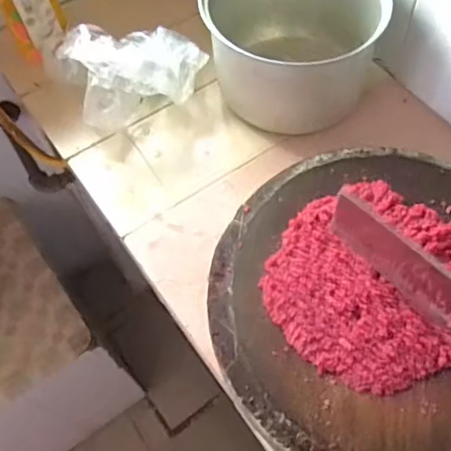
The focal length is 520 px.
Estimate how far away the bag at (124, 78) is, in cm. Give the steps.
Edge pixels: (57, 57), (210, 57)
True span ≈ 20.4 cm
Span in the image = 210 - 57 = 153 px
Distance from the camera = focal length × true span / span in the image = 520 × 20.4 / 153 = 69.3 cm
